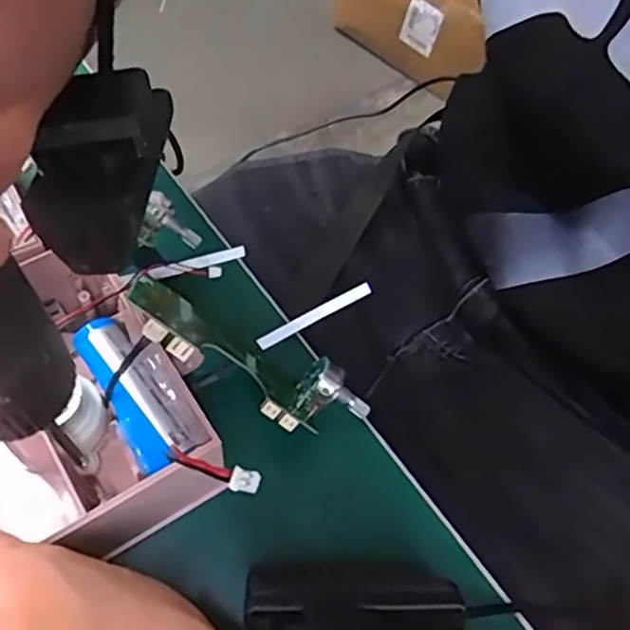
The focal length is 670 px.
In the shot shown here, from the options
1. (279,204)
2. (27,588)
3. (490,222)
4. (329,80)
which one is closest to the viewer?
(27,588)

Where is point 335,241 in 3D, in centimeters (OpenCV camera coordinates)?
(1.5, -5.3, 47.9)

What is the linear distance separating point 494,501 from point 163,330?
0.924ft

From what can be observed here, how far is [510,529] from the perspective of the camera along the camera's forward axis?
415 millimetres

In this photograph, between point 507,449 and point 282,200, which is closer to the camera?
point 507,449

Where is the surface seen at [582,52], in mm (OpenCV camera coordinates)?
(103, -101, 257)

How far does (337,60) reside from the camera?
1.479 m

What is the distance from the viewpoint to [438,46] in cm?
124.9

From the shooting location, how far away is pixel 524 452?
0.442 m

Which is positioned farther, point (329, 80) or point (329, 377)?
point (329, 80)

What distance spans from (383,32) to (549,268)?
112.6cm

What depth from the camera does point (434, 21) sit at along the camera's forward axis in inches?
49.22

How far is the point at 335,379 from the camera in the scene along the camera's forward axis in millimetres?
256

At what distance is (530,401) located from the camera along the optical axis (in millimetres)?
457

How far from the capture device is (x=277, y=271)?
0.471m

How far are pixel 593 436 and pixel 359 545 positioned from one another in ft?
0.805

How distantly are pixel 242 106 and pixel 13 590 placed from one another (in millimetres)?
1392

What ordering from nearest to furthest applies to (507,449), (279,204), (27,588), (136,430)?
(27,588) < (136,430) < (507,449) < (279,204)

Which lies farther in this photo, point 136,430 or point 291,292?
point 291,292

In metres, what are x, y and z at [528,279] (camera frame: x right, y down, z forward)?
(0.124, -0.021, 0.389)

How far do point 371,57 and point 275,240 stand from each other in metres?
1.046

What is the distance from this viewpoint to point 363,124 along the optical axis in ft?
4.407

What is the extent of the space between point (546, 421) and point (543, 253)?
12.9 centimetres
